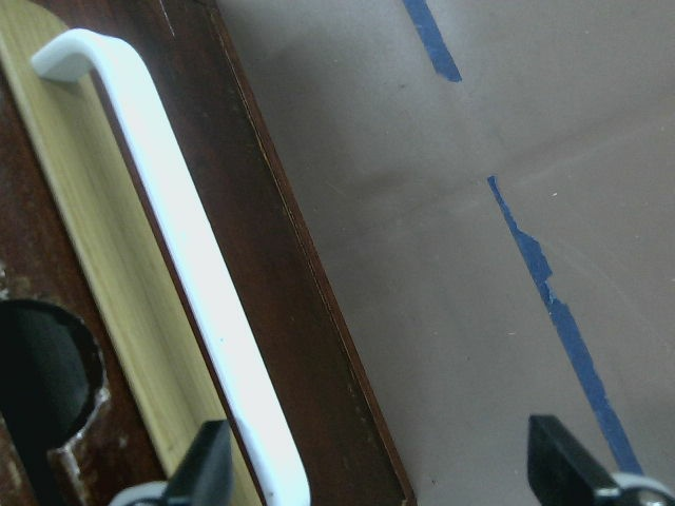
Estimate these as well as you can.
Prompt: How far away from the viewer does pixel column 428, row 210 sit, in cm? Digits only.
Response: 27.3

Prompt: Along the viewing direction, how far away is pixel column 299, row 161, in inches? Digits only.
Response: 11.8

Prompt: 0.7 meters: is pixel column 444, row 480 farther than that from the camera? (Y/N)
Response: N.

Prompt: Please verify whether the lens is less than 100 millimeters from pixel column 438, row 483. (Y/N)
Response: N.

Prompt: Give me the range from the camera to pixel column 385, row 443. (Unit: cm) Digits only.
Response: 29.9

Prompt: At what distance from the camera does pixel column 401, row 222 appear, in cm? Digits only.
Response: 28.0

